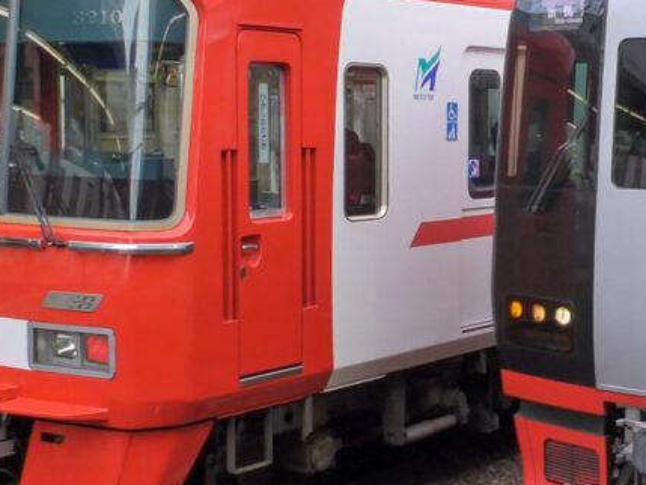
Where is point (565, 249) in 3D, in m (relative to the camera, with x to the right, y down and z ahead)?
(1.05, 0.03, 5.56)

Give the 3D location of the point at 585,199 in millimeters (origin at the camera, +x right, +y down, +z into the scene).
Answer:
(1123, -185, 5492)

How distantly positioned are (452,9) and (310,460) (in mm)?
2714

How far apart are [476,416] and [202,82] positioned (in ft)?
11.2

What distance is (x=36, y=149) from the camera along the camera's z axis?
244 inches

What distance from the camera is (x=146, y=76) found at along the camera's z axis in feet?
19.6

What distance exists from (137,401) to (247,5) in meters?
1.89

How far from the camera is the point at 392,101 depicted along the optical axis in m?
7.15

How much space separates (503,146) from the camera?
19.3ft

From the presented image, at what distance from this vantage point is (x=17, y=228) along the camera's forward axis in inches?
242

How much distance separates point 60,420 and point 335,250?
5.33 feet

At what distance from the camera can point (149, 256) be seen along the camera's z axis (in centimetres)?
583

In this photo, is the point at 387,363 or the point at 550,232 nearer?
the point at 550,232

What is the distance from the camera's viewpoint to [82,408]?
5938mm

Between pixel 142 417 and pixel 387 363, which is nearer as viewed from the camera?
pixel 142 417

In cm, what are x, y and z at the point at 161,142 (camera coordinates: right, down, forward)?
(-72, -45, 597)

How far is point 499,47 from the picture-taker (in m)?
8.01

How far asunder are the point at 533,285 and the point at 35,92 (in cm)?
246

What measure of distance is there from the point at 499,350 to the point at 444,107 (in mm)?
2130

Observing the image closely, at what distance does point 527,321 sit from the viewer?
18.9ft
